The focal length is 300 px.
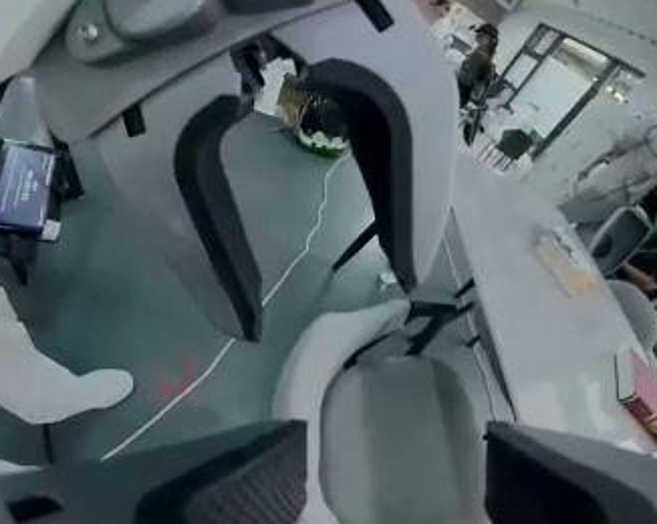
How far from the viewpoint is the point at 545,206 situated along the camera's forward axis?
914 millimetres

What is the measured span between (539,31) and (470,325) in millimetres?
5719

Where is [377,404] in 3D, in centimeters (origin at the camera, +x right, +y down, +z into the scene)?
(9.3, 29.0, 57.7)

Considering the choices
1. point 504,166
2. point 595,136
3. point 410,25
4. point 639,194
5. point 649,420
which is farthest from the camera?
point 504,166

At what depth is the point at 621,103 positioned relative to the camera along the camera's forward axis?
232.4 cm

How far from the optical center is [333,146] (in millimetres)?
1768

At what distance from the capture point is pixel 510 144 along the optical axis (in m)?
3.293

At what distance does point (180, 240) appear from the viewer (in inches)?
4.39

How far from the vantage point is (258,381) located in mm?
984

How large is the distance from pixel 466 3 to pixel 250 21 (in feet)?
22.228

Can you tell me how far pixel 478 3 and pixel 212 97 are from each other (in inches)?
272.98

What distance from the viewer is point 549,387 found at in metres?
0.388

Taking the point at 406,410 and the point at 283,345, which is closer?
the point at 406,410

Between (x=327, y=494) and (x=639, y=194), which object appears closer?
(x=327, y=494)

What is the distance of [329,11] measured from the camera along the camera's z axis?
3.20 inches

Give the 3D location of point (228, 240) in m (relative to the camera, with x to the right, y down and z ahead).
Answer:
(-0.038, -0.008, 0.117)

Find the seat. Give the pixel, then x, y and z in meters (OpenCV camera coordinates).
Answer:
(402,462), at (0.129, 0.392, 0.511)

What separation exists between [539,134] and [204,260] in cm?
498.5
